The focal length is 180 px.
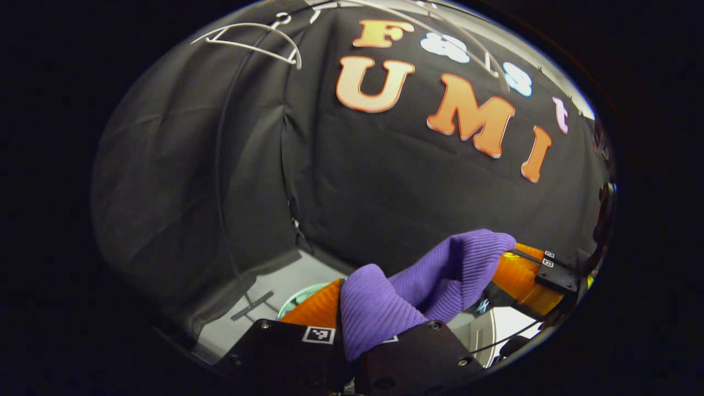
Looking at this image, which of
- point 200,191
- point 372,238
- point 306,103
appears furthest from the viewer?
point 372,238

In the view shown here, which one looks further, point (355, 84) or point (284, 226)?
point (284, 226)

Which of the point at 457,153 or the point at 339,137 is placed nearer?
the point at 457,153

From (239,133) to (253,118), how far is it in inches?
3.83

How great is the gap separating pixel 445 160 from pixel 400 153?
7.08 inches

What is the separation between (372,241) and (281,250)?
0.543 meters

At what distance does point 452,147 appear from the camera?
1.791 feet

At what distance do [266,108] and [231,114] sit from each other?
187 millimetres

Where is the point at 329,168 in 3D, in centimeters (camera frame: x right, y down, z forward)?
(-9.7, -16.8, 77.1)

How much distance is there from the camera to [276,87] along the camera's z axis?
582 mm

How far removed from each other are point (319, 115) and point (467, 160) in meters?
0.646

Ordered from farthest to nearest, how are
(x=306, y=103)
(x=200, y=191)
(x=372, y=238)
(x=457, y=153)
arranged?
(x=372, y=238) → (x=306, y=103) → (x=457, y=153) → (x=200, y=191)

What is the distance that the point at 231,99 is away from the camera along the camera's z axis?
415 millimetres

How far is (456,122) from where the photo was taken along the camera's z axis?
19.44 inches

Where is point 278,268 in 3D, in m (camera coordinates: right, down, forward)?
(-0.428, 0.448, 0.894)

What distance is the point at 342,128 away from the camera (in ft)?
2.201

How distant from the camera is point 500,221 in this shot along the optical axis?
56.8 centimetres

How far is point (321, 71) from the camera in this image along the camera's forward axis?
58.4cm

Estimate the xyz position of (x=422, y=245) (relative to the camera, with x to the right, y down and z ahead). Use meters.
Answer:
(0.334, 0.236, 0.761)

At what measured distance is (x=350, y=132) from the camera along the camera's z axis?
0.667 meters

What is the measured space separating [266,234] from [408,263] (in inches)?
30.21

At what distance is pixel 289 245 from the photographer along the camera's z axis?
3.342 ft
